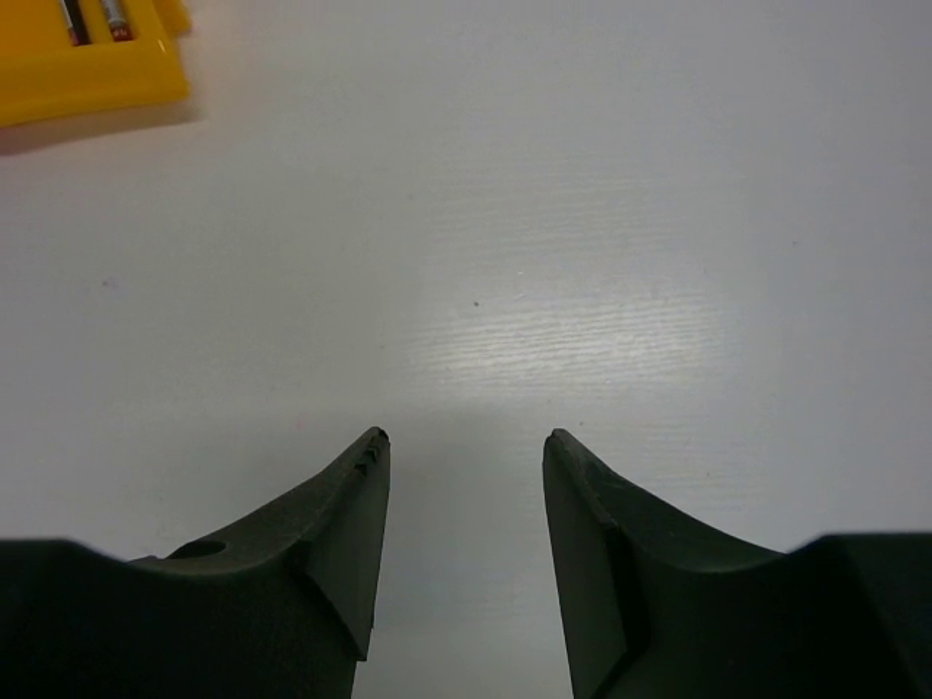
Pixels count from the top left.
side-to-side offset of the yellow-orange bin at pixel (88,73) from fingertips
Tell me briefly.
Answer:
18.4cm left.
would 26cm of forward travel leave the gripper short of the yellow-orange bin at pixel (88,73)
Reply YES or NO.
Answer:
NO
